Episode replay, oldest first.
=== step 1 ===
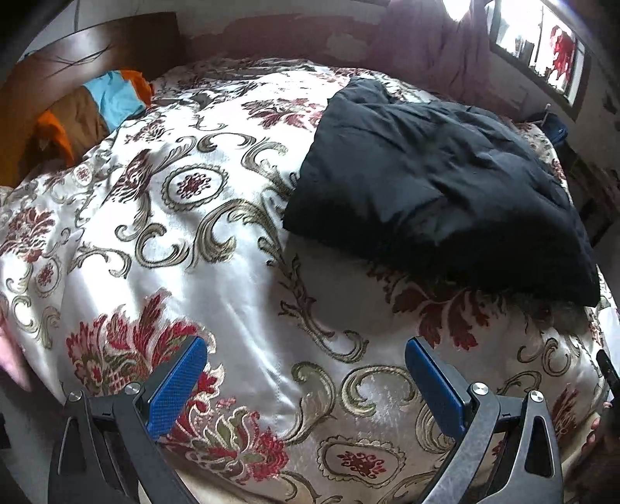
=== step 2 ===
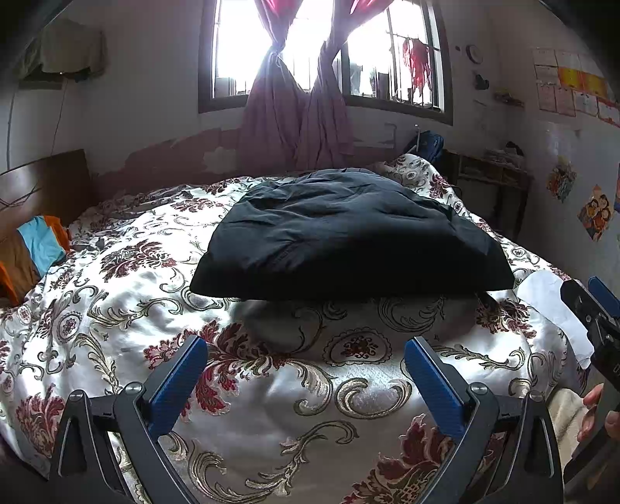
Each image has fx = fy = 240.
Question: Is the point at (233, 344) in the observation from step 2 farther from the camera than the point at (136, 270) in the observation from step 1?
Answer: Yep.

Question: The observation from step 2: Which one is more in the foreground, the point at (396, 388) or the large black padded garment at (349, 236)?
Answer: The point at (396, 388).

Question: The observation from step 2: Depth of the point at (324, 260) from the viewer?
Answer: About 28.6 cm.

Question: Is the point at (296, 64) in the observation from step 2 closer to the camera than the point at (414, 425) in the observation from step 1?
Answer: Nope.

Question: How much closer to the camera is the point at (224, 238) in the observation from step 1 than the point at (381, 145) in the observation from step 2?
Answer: 122.5 cm.

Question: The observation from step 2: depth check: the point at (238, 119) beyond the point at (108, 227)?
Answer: Yep.

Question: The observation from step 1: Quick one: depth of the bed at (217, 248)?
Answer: About 16.7 cm.

